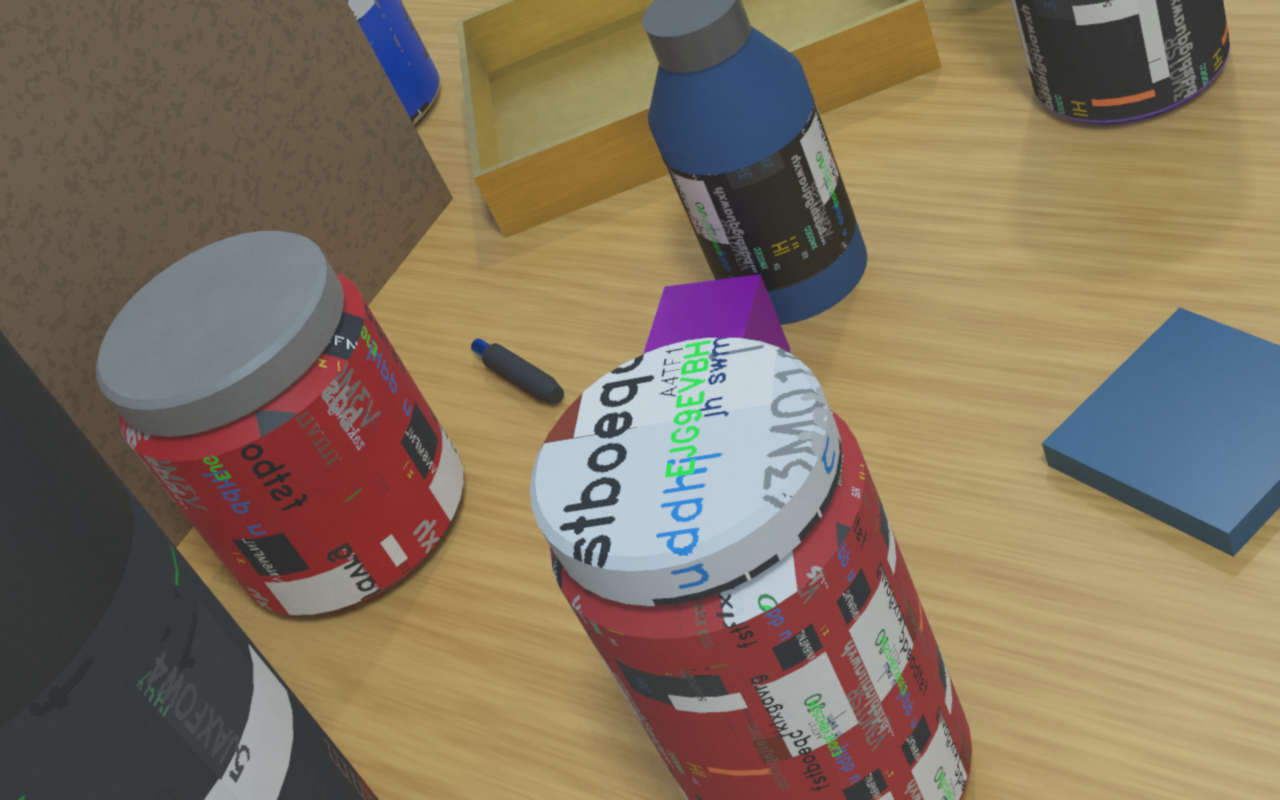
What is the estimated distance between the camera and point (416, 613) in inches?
21.06

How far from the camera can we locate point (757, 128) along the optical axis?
0.520 metres

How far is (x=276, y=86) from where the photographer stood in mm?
614

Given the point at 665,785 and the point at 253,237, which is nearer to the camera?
the point at 665,785

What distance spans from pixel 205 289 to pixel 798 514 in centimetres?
24.8

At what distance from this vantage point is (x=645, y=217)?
0.641 meters

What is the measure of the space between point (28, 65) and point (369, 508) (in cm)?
17.1

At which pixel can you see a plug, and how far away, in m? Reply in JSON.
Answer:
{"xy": [518, 371], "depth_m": 0.588}

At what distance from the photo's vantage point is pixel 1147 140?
1.873 feet

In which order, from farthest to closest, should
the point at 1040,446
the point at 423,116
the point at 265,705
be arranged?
the point at 423,116, the point at 1040,446, the point at 265,705

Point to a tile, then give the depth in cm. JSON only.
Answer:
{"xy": [1184, 431], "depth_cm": 46.6}

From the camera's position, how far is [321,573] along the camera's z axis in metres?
0.529

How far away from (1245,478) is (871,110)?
23.9 centimetres

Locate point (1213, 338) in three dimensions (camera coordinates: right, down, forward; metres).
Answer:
(0.160, -0.017, 0.486)

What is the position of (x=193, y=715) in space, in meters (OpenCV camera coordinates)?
(-0.091, 0.065, 0.357)

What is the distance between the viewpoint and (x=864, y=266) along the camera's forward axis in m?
0.575

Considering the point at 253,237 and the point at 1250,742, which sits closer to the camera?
the point at 1250,742

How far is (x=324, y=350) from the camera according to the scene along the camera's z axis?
504 mm

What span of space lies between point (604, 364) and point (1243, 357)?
0.686ft
